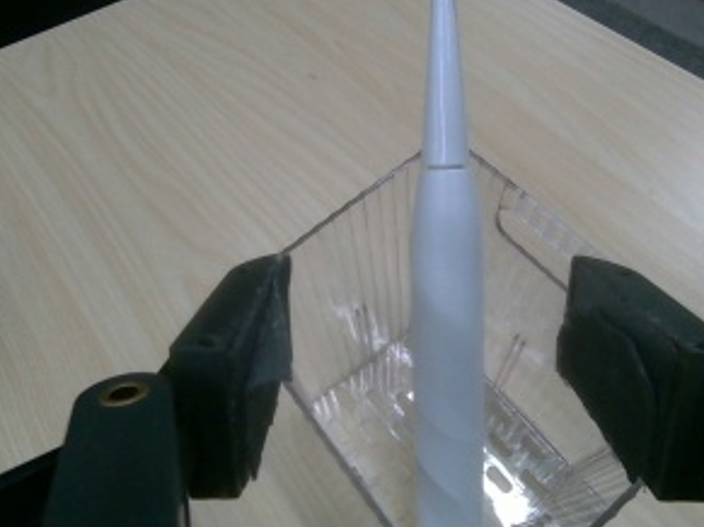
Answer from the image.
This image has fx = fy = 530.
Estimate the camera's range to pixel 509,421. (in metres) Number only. 0.234
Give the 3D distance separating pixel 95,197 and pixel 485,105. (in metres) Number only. 0.253
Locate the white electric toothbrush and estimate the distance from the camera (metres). 446,329, 0.163 m
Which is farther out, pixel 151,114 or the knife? No knife visible.
